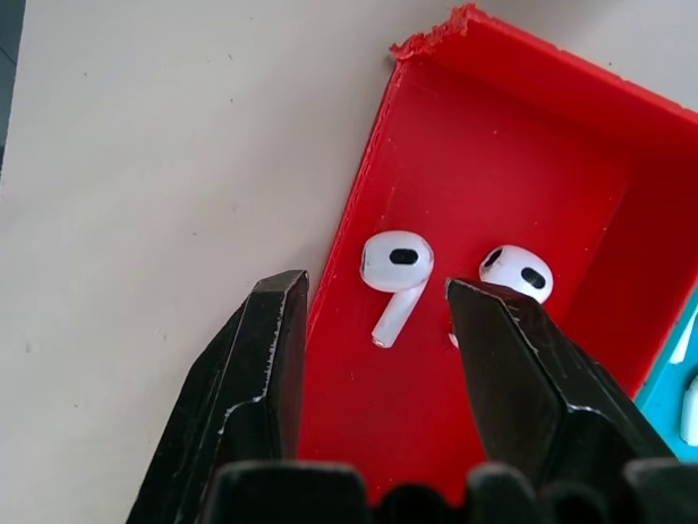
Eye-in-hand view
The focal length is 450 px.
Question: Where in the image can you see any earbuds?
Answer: (391, 268)

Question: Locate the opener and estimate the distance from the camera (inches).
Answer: Opener not visible.

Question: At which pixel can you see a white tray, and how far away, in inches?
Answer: White tray not visible.

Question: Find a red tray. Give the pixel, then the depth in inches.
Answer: (499, 148), 4.7 inches

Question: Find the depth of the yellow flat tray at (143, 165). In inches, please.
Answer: Not in the image.

